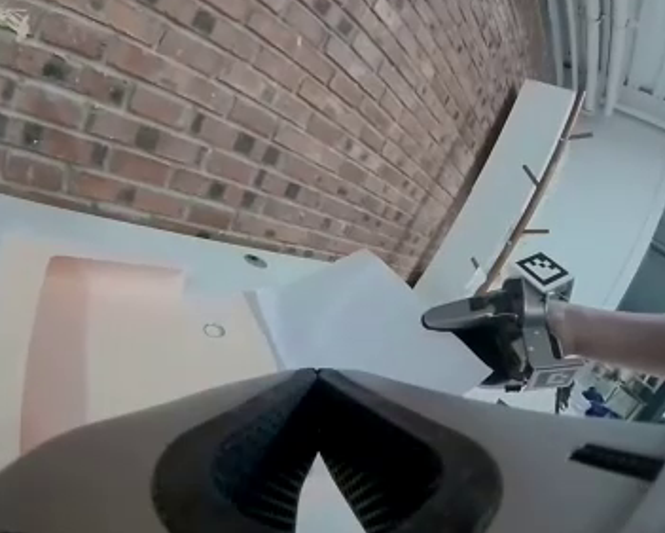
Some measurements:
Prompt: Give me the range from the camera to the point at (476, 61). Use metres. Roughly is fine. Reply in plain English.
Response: From where the picture was taken, the point at (476, 61) is about 0.90 m away.

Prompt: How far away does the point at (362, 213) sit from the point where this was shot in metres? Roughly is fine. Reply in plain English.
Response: From where the picture was taken, the point at (362, 213) is about 0.95 m away.

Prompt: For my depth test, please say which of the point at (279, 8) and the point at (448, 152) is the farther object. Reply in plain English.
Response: Depth comparison of the point at (279, 8) and the point at (448, 152): the farther is the point at (448, 152).

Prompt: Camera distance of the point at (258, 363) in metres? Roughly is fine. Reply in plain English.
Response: Looking through the camera, the point at (258, 363) is about 0.37 m away.

